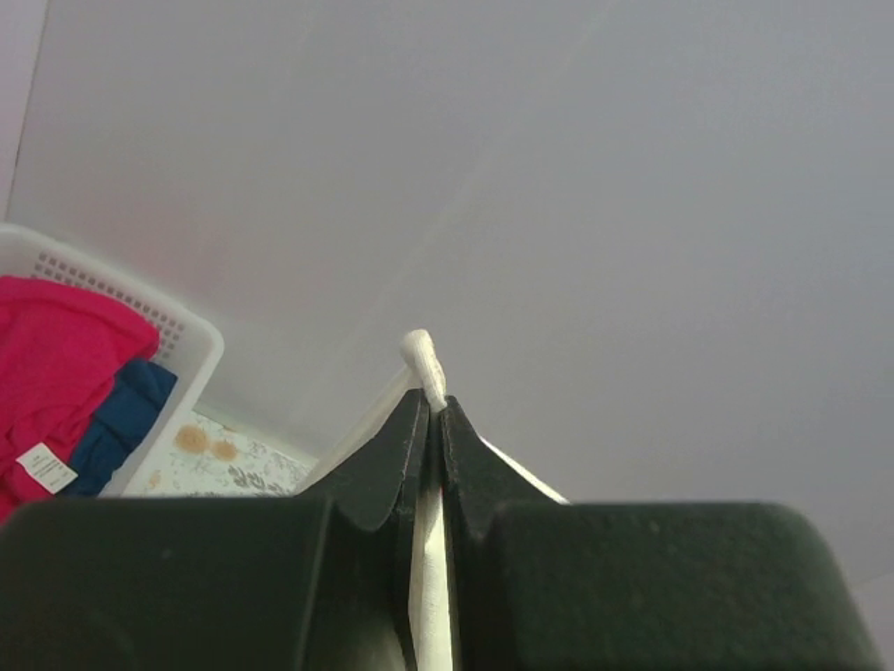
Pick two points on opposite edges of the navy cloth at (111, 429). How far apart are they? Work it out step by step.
Physical size ≈ 5.0 cm
Endpoints: (92, 418), (138, 445)
Size in pixels = √((138 - 92)² + (445 - 418)²) = 53 px
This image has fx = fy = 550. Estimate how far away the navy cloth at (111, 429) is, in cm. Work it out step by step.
Distance = focal length × physical size / size in pixels = 550 × 5.0 / 53 = 51.9 cm
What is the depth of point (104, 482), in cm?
50.9
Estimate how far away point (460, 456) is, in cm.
9.7
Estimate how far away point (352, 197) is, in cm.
54.2
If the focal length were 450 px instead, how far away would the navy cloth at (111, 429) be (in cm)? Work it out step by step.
Distance = focal length × physical size / size in pixels = 450 × 5.0 / 53 = 42.5 cm
